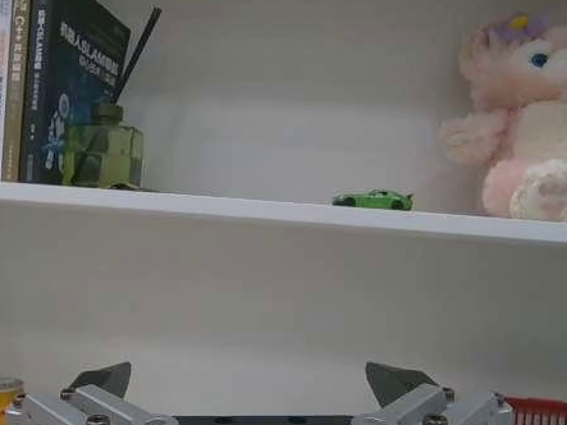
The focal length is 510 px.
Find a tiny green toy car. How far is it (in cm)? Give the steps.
Location: (379, 199)
Edges: (336, 196), (412, 201)
Size in pixels = √((412 − 336)² + (201 − 196)²) = 76 px
Physical size ≈ 7.9 cm
Depth = focal length × physical size / size in pixels = 510 × 7.9 / 76 = 53.0 cm
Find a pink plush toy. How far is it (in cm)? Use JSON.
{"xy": [547, 83], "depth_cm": 57.8}
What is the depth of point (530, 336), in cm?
70.2
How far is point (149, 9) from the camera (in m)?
0.741
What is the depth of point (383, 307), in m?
0.719
